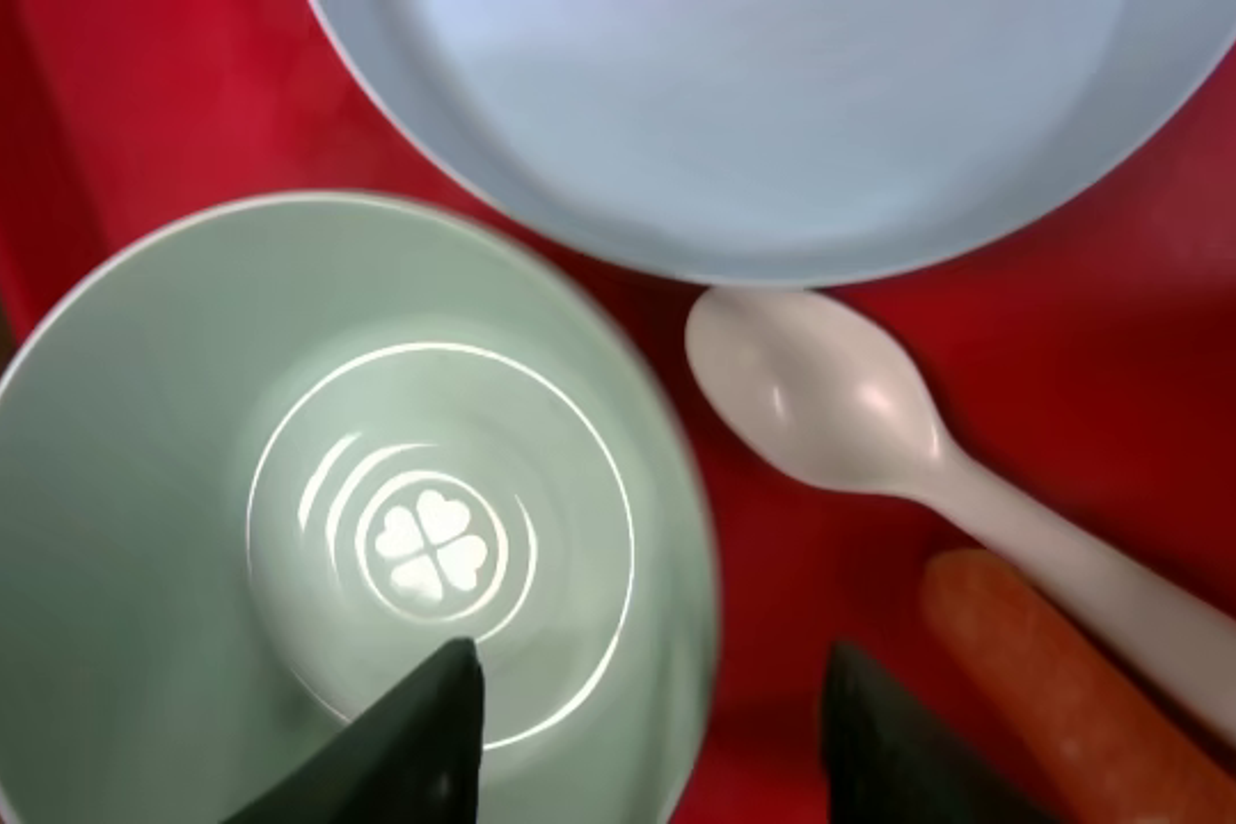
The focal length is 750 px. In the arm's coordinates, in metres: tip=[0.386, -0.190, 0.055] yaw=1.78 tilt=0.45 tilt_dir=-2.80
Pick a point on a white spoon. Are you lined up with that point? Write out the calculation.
White spoon: pixel (811, 385)
Where the gripper would land: (663, 613)
Gap right in the image ~ 0.027 m
Gap up in the image ~ 0.039 m
Image right, in the arm's axes = (cos(yaw), sin(yaw)) = (cos(1.78), sin(1.78)) = (-0.208, 0.978)
Image up, in the arm's axes = (-sin(yaw), cos(yaw)) = (-0.978, -0.208)
Move = gap right * image right + gap up * image up = 0.027 * (-0.208, 0.978) + 0.039 * (-0.978, -0.208) = (-0.044, 0.018) m
New position = tip + move = (0.386, -0.190) + (-0.044, 0.018) = (0.342, -0.172) m
Length of the move = sqrt((-0.044)**2 + 0.018**2) = 0.048 m
Lined up (within 0.02 m)? 0.048 >= 0.02, so no
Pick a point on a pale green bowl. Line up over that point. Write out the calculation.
Pale green bowl: pixel (328, 461)
Where the gripper would land: (663, 613)
Gap right in the image ~ -0.073 m
Gap up in the image ~ 0.023 m
Image right, in the arm's axes = (cos(yaw), sin(yaw)) = (cos(1.78), sin(1.78)) = (-0.208, 0.978)
Image up, in the arm's axes = (-sin(yaw), cos(yaw)) = (-0.978, -0.208)
Move = gap right * image right + gap up * image up = -0.073 * (-0.208, 0.978) + 0.023 * (-0.978, -0.208) = (-0.007, -0.076) m
New position = tip + move = (0.386, -0.190) + (-0.007, -0.076) = (0.379, -0.266) m
Length of the move = sqrt((-0.007)**2 + (-0.076)**2) = 0.076 m
Lined up before moving (within 0.02 m)? 0.076 >= 0.02, so no
